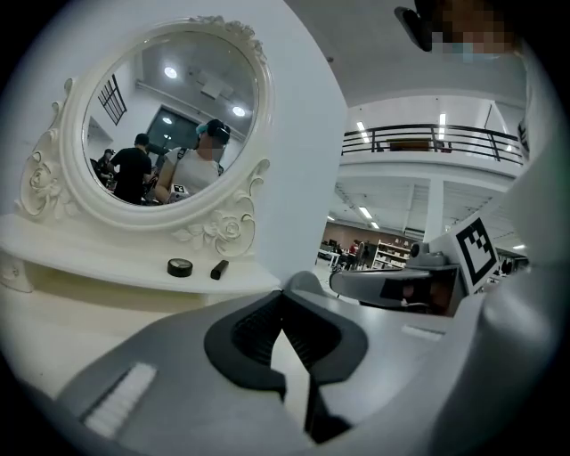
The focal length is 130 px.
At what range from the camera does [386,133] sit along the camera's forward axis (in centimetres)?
236.6

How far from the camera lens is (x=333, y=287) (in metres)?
0.132

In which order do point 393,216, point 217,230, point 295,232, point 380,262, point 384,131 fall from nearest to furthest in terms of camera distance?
1. point 217,230
2. point 295,232
3. point 384,131
4. point 393,216
5. point 380,262

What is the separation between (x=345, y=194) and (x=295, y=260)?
3.683 meters

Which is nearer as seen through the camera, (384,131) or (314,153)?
(314,153)

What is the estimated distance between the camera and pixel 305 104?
48.8 cm

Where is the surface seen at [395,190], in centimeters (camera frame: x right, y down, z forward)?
(256.7, -81.6, 246.8)

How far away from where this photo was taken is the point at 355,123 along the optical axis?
3.216m

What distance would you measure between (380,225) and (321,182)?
15.399 ft

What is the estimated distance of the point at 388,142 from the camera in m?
2.285

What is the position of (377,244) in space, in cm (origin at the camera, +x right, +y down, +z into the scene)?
(333.4, 65.6, 415.6)

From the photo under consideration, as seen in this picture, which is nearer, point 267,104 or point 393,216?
point 267,104

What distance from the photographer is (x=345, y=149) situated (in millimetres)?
2985

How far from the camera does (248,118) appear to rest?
34.0 cm

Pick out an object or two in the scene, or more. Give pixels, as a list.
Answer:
- oval mirror (169, 126)

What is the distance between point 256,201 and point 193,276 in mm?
287

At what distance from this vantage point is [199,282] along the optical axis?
215mm

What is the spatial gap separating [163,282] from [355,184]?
3667 millimetres
